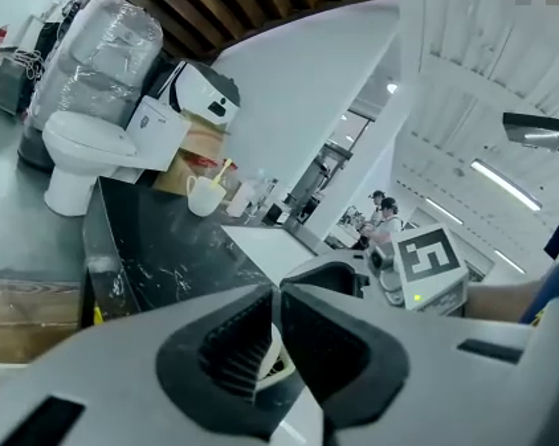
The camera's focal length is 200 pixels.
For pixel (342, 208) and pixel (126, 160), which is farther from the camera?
pixel (342, 208)

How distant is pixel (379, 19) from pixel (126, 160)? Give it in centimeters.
212.8

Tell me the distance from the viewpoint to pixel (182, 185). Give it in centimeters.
105.5

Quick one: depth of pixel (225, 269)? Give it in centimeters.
38.0

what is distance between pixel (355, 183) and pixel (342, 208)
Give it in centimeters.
30.1

